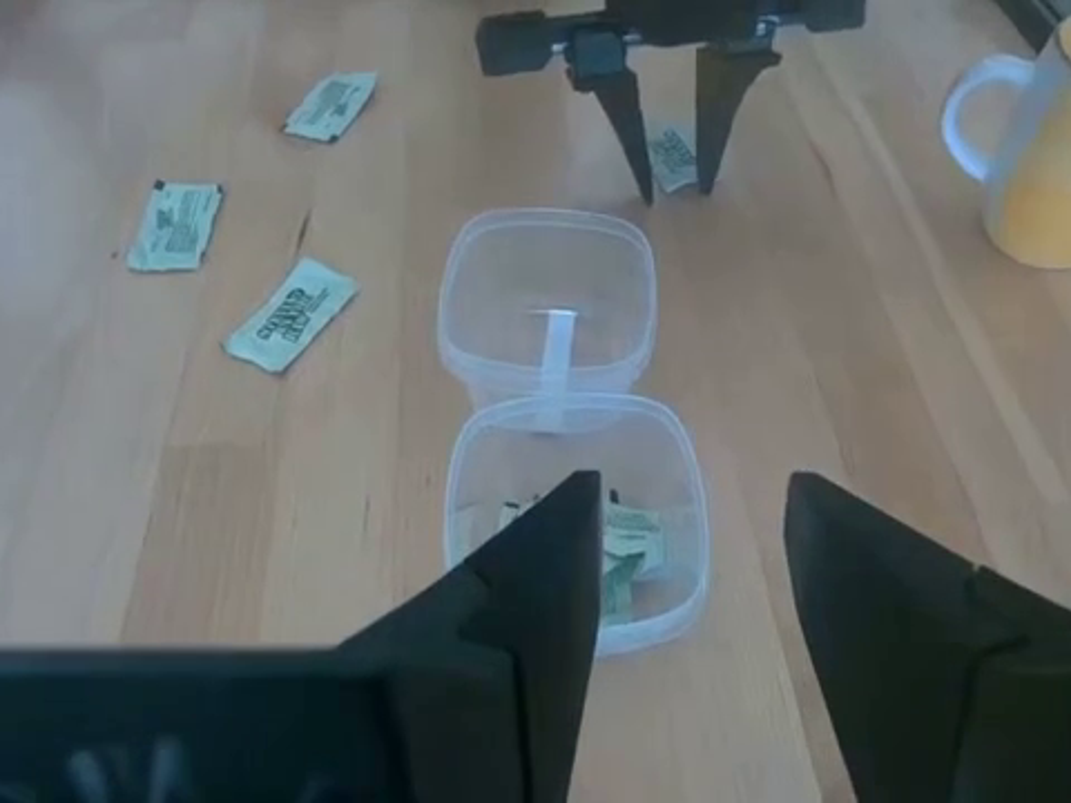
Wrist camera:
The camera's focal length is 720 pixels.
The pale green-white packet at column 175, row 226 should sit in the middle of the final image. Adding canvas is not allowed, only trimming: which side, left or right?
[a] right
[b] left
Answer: [a] right
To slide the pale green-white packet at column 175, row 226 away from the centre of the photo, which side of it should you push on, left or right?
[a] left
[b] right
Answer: [b] right
